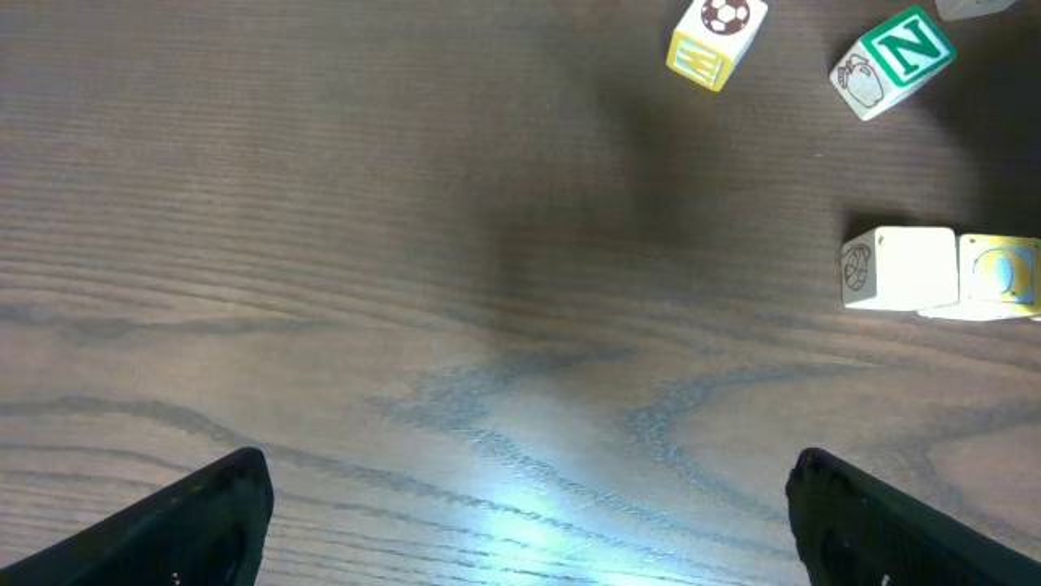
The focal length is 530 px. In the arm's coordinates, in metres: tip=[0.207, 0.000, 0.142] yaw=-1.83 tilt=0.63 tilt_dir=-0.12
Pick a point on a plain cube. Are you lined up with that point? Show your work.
Plain cube: at (898, 259)
Where the gripper would land if lowered vertically: (554, 421)
Gap right in the picture ≈ 0.138 m
Gap up in the picture ≈ 0.066 m
Picture right, in the arm's axes = (cos(yaw), sin(yaw)) = (cos(-1.83), sin(-1.83)) = (-0.256, -0.967)
Picture up, in the arm's axes = (-sin(yaw), cos(yaw)) = (0.967, -0.256)
Move = gap right × picture right + gap up × picture up = 0.138 × (-0.256, -0.967) + 0.066 × (0.967, -0.256) = (0.028, -0.150) m
Goal = tip + move = (0.207, 0.000) + (0.028, -0.150) = (0.235, -0.150) m
Length of the move = √(0.028² + (-0.150)²) = 0.153 m
Lined up (within 0.02 m)? 0.153 ≥ 0.02, so no
